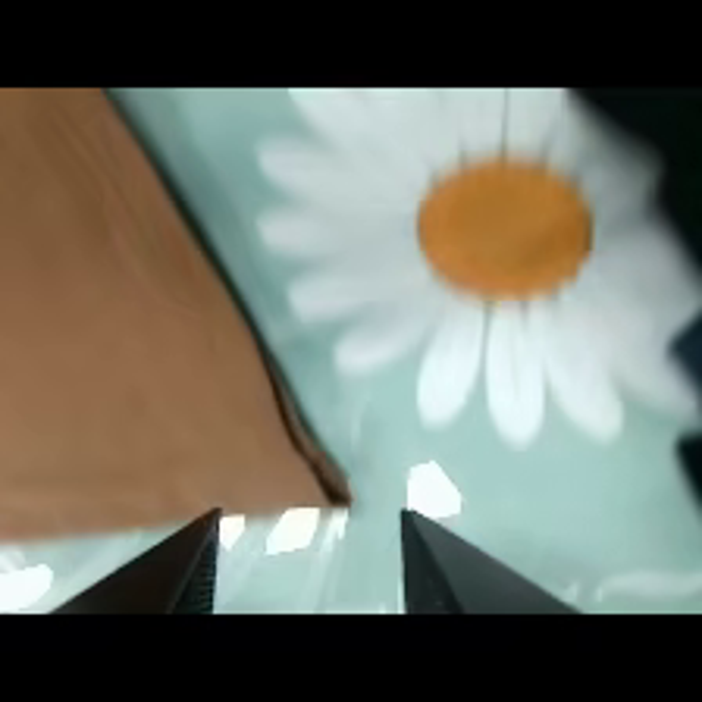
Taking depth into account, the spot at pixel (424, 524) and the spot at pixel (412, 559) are 1.0 centimetres apart.
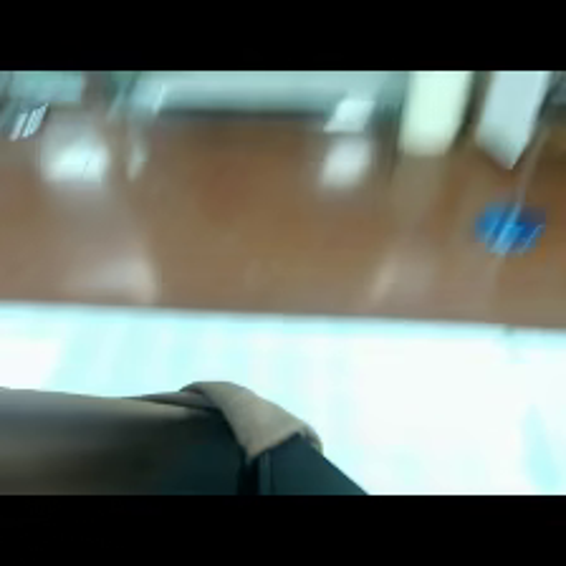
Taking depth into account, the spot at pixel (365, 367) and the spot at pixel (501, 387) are 18.2 centimetres apart.
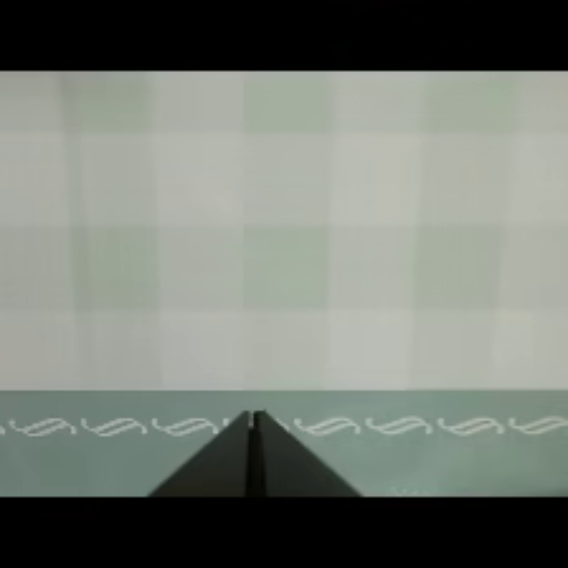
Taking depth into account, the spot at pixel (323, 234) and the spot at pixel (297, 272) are 2.2 centimetres apart.
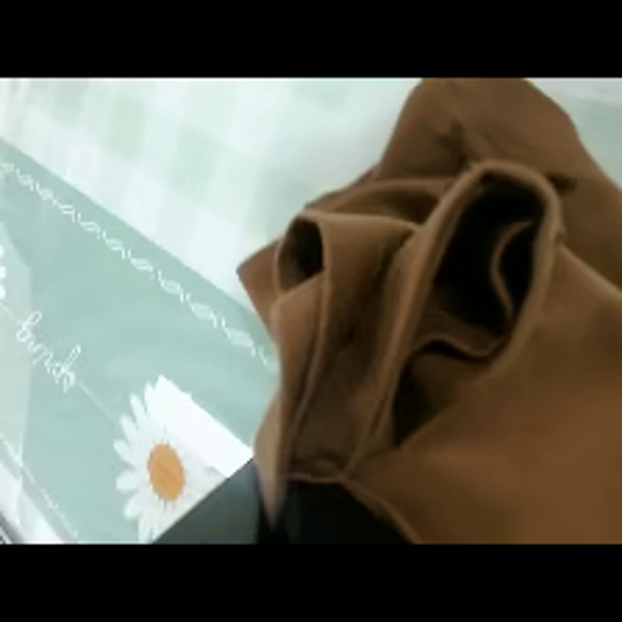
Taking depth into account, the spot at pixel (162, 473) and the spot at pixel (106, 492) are 7.5 centimetres apart.
